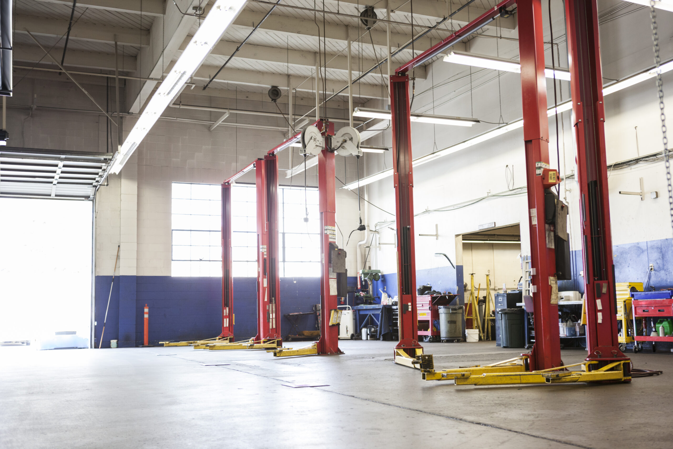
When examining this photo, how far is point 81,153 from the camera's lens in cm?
1329

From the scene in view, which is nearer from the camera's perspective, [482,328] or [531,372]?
[531,372]

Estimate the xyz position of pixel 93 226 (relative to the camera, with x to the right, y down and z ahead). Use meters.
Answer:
(-6.76, 0.04, 16.44)

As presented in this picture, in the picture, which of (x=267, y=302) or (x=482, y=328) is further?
(x=482, y=328)

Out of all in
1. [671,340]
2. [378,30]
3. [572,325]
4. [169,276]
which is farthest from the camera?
[169,276]

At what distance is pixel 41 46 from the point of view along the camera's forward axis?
1072 cm

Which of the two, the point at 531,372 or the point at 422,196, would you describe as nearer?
the point at 531,372

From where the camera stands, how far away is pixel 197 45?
822 centimetres

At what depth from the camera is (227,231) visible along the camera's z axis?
16.2 metres

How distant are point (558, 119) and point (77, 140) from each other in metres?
12.2

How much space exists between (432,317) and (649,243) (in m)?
6.15

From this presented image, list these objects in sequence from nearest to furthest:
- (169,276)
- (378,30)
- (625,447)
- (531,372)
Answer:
(625,447), (531,372), (378,30), (169,276)

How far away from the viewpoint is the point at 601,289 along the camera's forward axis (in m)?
5.68

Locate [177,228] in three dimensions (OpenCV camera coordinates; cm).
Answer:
(-468, 12, 1733)

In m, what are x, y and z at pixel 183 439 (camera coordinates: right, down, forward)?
(-0.82, 1.15, 3.16)

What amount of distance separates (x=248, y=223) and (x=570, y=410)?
15302mm

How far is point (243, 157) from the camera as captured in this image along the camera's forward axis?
722 inches

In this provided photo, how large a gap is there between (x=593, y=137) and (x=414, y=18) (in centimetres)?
869

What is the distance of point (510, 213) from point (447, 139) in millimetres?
3129

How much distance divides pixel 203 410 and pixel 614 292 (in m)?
3.99

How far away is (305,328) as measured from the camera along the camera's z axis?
18.4m

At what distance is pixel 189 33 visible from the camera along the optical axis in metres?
13.7

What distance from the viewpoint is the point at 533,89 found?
6.25 metres
